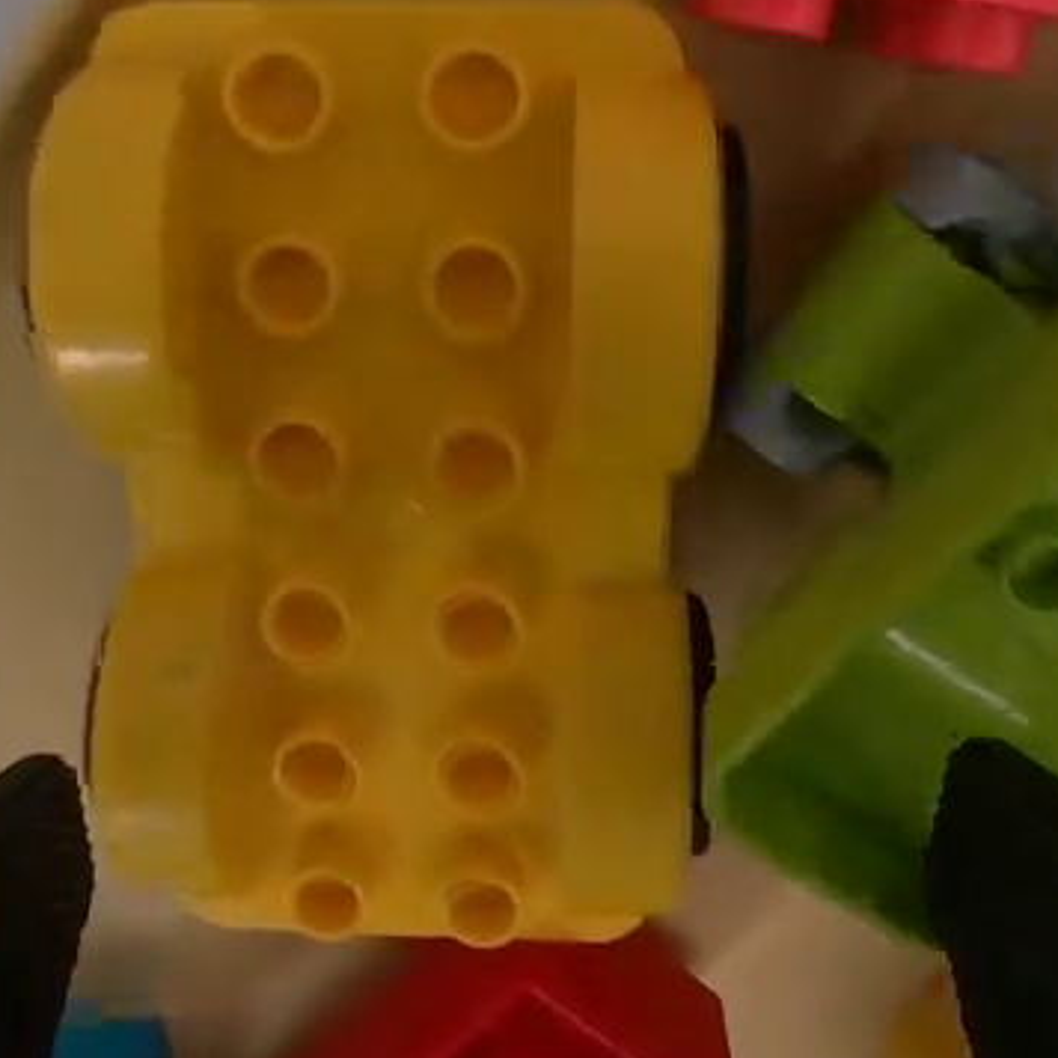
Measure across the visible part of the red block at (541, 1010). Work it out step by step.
True size: about 5.1 cm
Edge pixels: (337, 1010), (723, 1010)
Size in pixels = 723 - 337 = 386 px
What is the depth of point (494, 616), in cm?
10.6
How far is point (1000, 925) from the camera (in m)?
0.082
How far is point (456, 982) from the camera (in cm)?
13.8
